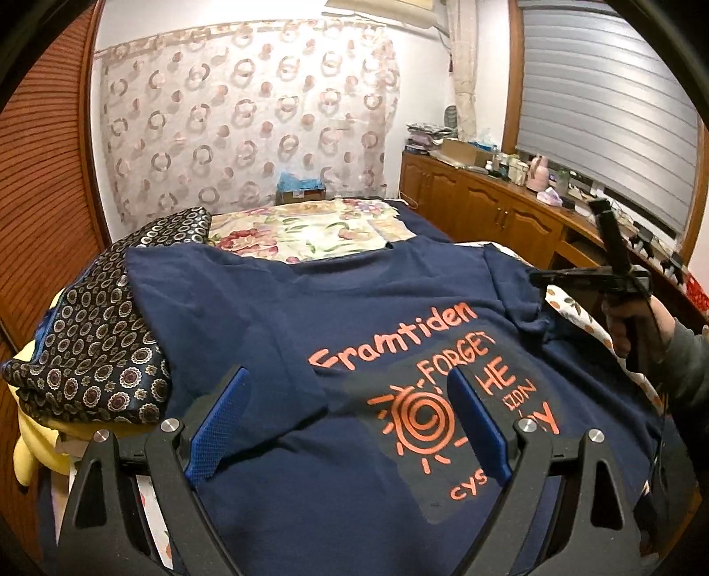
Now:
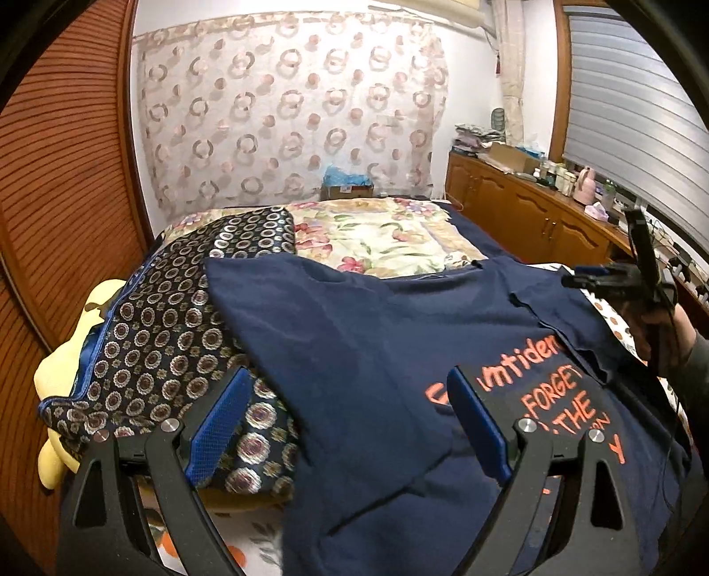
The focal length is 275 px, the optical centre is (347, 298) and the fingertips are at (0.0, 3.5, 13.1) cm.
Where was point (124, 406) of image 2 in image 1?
[62, 364]
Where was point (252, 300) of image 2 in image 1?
[156, 278]
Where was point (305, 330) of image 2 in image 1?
[194, 300]
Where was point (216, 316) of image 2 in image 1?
[130, 292]
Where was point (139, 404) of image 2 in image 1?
[72, 361]
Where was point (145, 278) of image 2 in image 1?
[89, 273]
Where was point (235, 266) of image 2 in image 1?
[147, 253]
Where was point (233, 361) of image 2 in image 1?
[135, 324]
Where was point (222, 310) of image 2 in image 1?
[133, 286]
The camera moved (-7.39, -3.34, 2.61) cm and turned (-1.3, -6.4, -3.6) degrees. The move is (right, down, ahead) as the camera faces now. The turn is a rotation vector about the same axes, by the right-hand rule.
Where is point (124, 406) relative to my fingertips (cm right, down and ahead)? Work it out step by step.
Same point in image 1: (62, 364)
Lens distortion: too large to triangulate
Depth by eye ≈ 12.3 cm
Right of the camera ≈ -14.5 cm
Down from the camera ≈ 7.0 cm
From the fingertips = (right, down, depth) - fingertips = (-14.5, 7.0, 12.3) - (0.0, 3.5, 13.1) = (-14.5, 3.5, -0.8) cm
Would the fingertips close on that exact spot? no
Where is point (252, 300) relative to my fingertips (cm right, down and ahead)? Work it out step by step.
Same point in image 1: (156, 278)
Lens distortion: too large to triangulate
Depth by eye ≈ 18.2 cm
Right of the camera ≈ -6.6 cm
Down from the camera ≈ 0.1 cm
From the fingertips = (right, down, depth) - fingertips = (-6.6, 0.1, 18.2) - (0.0, 3.5, 13.1) = (-6.6, -3.4, 5.1) cm
Would the fingertips close on that exact spot? no
